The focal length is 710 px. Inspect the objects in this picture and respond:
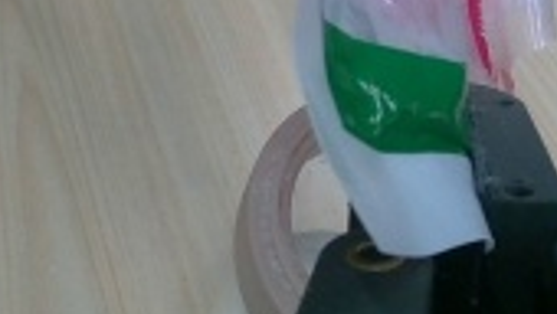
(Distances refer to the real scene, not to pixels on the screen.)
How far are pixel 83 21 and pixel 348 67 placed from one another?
238mm

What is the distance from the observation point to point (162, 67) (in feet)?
0.953

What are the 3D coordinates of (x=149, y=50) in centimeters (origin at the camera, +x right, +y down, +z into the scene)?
(-5.1, -4.3, 29.4)

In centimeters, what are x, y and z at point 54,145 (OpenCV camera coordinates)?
(-7.6, -0.5, 26.2)

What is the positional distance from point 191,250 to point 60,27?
4.30 inches

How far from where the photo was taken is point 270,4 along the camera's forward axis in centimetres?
32.3

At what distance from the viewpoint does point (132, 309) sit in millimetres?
233

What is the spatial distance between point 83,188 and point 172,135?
37mm

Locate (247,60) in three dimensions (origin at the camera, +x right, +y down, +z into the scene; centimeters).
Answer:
(-1.2, -4.1, 30.1)

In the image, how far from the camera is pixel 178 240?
0.249 metres

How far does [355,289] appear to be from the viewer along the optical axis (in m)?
0.073

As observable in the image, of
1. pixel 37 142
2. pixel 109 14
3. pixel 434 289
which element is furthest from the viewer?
pixel 109 14

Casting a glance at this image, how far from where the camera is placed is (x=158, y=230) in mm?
250

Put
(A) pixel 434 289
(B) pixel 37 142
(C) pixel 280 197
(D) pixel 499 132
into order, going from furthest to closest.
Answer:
1. (B) pixel 37 142
2. (C) pixel 280 197
3. (D) pixel 499 132
4. (A) pixel 434 289

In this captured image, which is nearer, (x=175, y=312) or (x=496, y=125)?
(x=496, y=125)

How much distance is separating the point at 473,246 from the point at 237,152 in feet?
0.651

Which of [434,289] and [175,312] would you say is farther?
[175,312]

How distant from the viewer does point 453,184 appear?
8.0 centimetres

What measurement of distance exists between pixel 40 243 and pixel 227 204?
0.061 meters

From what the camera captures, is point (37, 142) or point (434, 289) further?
point (37, 142)

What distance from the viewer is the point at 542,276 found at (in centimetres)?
7.7

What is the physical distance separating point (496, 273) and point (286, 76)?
225 millimetres

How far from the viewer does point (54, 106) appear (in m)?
0.271
